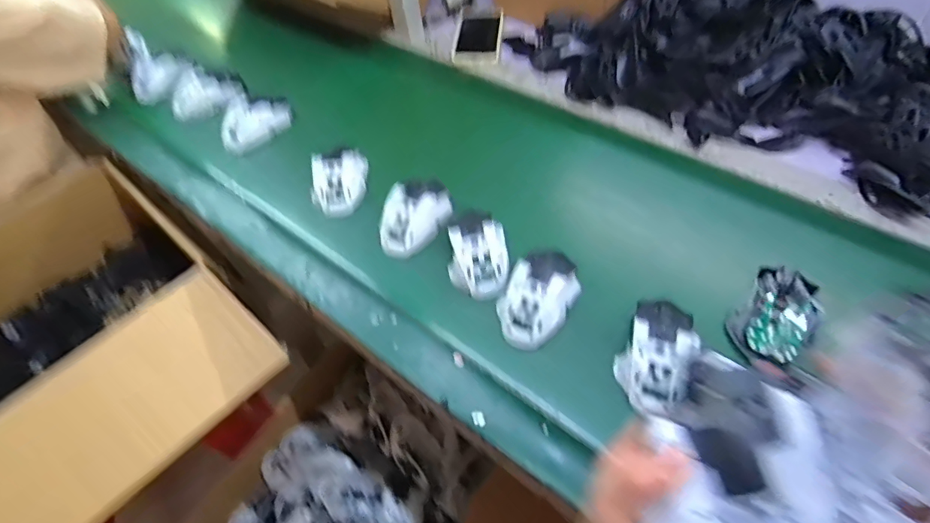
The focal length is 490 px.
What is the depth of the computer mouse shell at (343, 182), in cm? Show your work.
Edge pixels: (338, 148), (338, 217)
Actual span: about 9.0 cm
Span in pixels = 217 - 148 = 69 px
Depth = focal length * actual span / span in pixels = 490 * 9.0 / 69 = 63.9 cm
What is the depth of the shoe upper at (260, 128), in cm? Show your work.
Edge pixels: (220, 137), (288, 103)
Actual span: about 11.4 cm
Span in pixels = sqrt((288 - 220)^2 + (137 - 103)^2) = 76 px
Depth = focal length * actual span / span in pixels = 490 * 11.4 / 76 = 73.5 cm
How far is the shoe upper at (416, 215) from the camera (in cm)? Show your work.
Edge pixels: (409, 180), (409, 257)
Actual span: about 9.4 cm
Span in pixels = 257 - 180 = 77 px
Depth = focal length * actual span / span in pixels = 490 * 9.4 / 77 = 59.8 cm
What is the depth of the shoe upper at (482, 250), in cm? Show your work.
Edge pixels: (478, 211), (478, 300)
Actual span: about 9.9 cm
Span in pixels = 300 - 211 = 89 px
Depth = focal length * actual span / span in pixels = 490 * 9.9 / 89 = 54.5 cm
